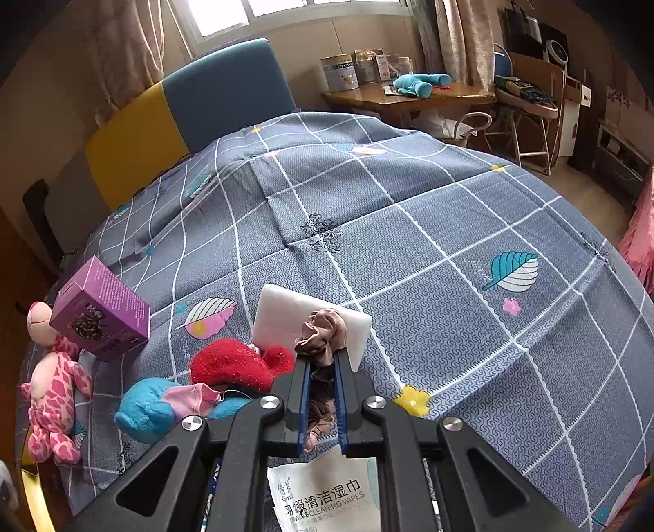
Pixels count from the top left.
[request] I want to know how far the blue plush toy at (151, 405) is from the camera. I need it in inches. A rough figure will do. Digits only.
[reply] 5
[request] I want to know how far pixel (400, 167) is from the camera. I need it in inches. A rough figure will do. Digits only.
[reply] 13
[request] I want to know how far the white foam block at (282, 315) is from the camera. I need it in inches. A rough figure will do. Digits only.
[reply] 8
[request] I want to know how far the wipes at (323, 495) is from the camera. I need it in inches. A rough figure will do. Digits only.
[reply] 5
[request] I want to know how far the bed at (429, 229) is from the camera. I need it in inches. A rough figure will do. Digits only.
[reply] 10
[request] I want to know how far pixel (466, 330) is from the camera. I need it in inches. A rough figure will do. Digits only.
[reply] 7
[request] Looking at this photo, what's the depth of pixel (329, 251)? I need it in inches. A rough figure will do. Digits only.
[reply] 11
